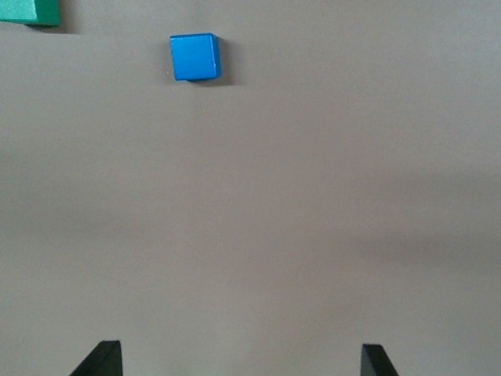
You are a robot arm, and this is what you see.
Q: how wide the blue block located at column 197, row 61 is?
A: Just about 5.4 cm.
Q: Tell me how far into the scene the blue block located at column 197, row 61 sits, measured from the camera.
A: 47.2 cm or so.
